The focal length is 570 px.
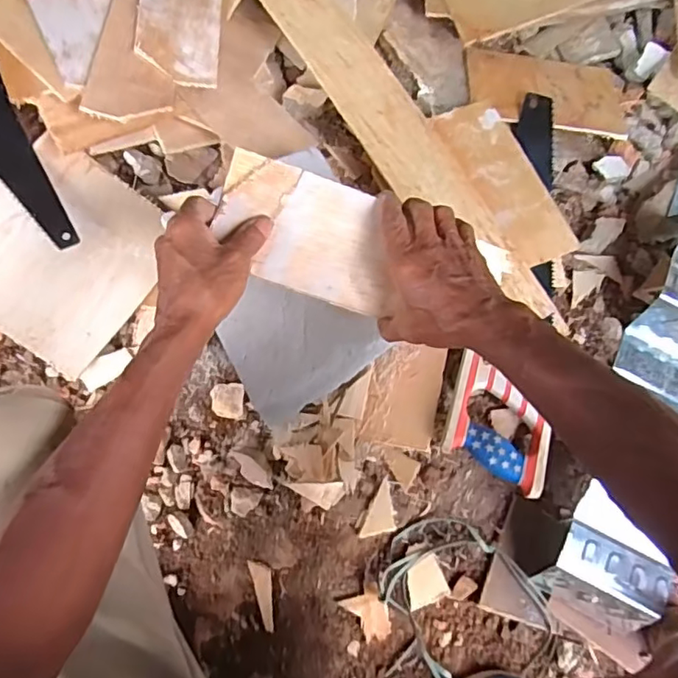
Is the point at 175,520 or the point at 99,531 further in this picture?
the point at 175,520

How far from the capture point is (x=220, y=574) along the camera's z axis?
2.171 ft

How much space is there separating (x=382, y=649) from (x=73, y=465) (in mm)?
439

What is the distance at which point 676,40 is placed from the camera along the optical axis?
826 mm

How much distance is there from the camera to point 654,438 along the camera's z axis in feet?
1.118

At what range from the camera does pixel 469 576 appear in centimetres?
64.8

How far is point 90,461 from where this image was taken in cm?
35.6

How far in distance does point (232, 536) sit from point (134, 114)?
501 mm

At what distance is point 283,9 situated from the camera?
2.495 feet

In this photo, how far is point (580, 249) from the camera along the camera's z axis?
74.1 centimetres

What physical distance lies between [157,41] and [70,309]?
34.5 centimetres

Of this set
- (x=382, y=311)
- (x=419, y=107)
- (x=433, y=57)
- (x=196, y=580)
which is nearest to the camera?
(x=382, y=311)

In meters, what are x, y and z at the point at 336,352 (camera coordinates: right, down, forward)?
(-0.002, 0.014, 0.587)

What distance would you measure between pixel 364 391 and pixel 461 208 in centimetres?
25.3

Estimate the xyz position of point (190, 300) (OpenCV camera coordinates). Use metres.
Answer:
(-0.110, -0.028, 0.424)

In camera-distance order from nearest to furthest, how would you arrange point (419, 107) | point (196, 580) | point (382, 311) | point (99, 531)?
point (99, 531)
point (382, 311)
point (196, 580)
point (419, 107)

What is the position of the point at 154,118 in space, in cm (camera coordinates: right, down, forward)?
(-22.6, -27.0, 70.0)

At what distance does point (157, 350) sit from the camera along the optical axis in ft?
1.322

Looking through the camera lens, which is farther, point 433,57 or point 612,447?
point 433,57

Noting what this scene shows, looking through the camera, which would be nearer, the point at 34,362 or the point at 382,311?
the point at 382,311

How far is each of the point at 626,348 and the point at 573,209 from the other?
0.203m

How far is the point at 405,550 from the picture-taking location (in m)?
0.656

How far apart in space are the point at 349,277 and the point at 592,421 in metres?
0.237
